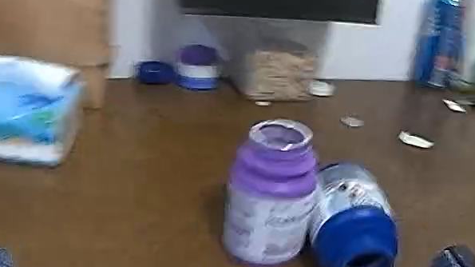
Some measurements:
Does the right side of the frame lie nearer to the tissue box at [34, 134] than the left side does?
No
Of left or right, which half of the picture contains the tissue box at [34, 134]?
Left
